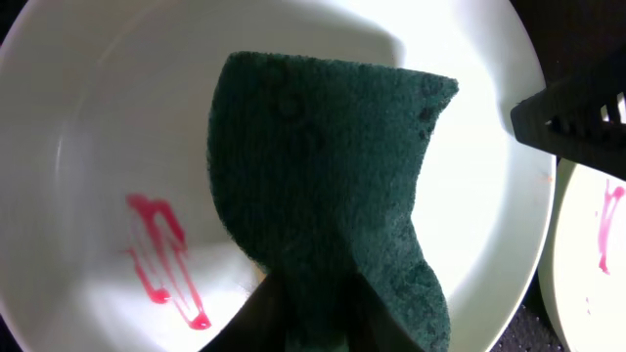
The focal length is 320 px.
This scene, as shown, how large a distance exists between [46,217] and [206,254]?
1.90 inches

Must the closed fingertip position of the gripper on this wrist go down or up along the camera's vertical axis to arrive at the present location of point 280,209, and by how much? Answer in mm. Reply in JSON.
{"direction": "up", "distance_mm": 25}

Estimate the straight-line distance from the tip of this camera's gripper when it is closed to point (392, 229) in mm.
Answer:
30

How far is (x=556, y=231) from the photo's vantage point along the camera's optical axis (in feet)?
0.482

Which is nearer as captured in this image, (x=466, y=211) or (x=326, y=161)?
(x=326, y=161)

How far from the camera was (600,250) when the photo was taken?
0.513 feet

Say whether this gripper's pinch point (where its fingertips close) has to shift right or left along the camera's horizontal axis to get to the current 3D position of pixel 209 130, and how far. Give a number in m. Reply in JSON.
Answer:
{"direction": "left", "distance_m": 0.027}

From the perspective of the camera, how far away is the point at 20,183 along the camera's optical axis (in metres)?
0.088

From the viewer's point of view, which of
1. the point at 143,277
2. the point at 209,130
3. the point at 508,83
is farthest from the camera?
the point at 508,83

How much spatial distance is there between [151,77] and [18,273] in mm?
68

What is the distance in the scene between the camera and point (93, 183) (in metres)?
0.099

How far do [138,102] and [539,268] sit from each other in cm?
18.8

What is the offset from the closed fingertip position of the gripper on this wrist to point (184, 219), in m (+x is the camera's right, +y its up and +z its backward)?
(-0.044, 0.019, -0.013)

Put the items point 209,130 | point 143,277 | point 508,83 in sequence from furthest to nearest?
point 508,83, point 143,277, point 209,130

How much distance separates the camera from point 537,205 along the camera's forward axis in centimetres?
14.1

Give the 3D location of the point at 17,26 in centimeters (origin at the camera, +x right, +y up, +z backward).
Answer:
(-7.5, 3.7, -7.9)

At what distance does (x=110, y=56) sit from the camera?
0.095m

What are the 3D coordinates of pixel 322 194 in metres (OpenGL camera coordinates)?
(0.002, -0.005, -0.087)

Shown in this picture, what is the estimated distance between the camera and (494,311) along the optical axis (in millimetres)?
141

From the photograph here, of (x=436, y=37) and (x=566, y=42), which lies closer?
(x=436, y=37)

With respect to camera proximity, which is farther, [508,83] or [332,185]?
[508,83]

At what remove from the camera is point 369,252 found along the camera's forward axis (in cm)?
9.3

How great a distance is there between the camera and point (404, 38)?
0.121m

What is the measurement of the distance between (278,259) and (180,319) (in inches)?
2.14

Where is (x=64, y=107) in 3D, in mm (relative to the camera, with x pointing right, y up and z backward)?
(-74, 20, -92)

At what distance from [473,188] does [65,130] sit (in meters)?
0.153

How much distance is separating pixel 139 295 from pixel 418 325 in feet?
0.308
